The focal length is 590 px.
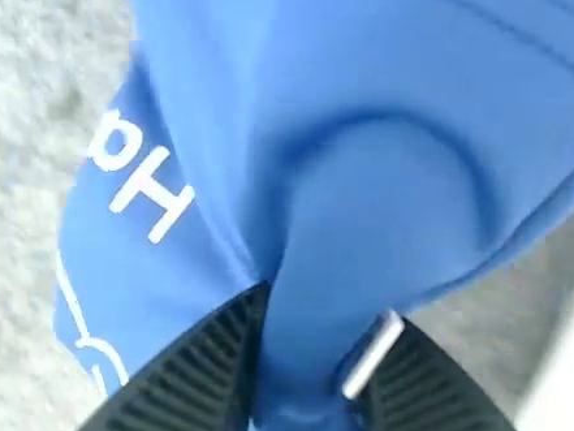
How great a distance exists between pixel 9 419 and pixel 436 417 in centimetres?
21.3

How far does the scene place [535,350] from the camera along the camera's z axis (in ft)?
0.688

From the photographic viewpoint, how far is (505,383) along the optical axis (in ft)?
0.713

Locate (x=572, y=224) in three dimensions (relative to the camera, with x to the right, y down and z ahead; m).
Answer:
(0.095, 0.003, 0.188)

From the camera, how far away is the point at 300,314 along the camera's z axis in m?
0.119

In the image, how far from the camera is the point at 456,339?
21.2 cm

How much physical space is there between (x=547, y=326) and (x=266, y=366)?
13.0 centimetres

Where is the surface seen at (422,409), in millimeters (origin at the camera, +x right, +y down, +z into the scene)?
(22, 31, 92)

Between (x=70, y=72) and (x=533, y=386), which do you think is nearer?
(x=70, y=72)

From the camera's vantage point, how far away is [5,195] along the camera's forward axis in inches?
8.13

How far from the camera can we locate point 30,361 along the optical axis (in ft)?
0.773

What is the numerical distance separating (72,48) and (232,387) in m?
0.127

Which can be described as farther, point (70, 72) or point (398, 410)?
point (70, 72)

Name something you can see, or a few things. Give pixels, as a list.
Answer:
- lettered shirt [350,91]

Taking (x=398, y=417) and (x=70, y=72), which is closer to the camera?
(x=398, y=417)

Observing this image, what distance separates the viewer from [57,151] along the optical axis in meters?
0.198

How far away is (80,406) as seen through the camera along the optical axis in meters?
0.243

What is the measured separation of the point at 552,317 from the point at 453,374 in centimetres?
12.3
